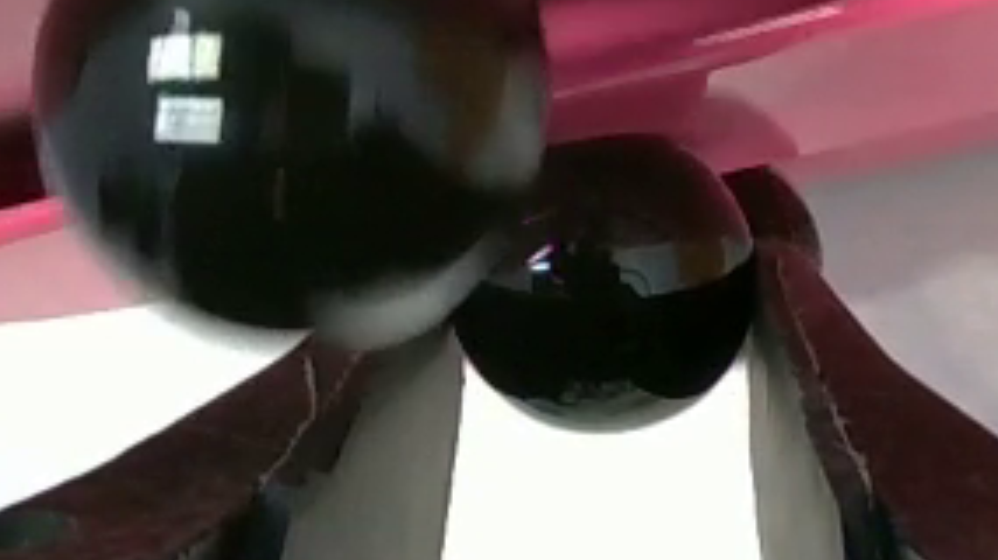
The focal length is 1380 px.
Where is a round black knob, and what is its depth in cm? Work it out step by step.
Location: (292, 57)
Opposite edges: (39, 42), (540, 139)
Span in the image = √((540 − 39)² + (139 − 42)²) = 510 px
Actual span ≈ 2.9 cm
Distance from the camera = focal length × actual span ÷ span in the image = 1380 × 2.9 ÷ 510 = 7.8 cm
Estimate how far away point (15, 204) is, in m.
0.125
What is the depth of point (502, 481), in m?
0.228
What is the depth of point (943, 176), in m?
0.219
